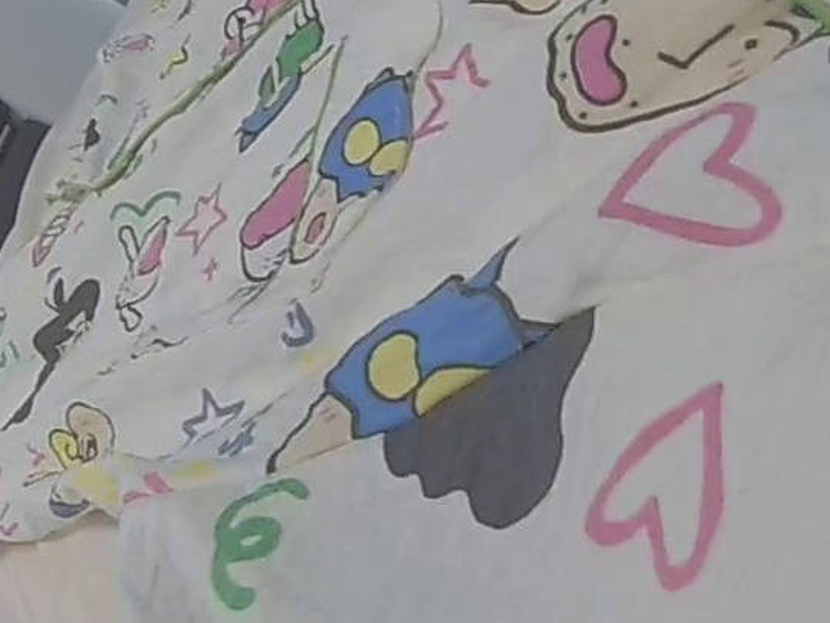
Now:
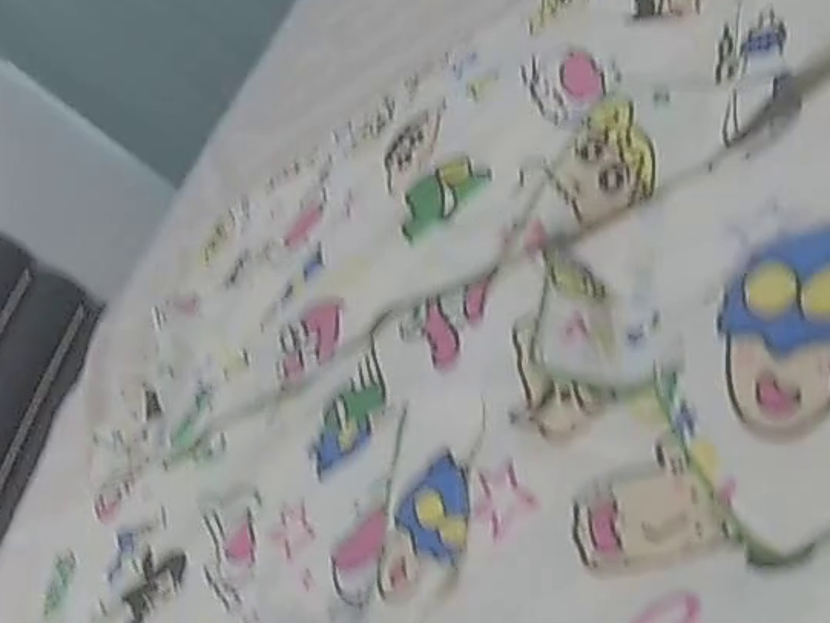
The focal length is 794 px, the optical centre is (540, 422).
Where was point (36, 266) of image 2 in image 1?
[14, 117]
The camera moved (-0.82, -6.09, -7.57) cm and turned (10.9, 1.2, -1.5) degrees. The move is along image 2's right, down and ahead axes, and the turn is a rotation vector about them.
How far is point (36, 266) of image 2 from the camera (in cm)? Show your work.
Same point in image 1: (14, 117)
Lens distortion: too large to triangulate
Estimated depth: about 194.9 cm
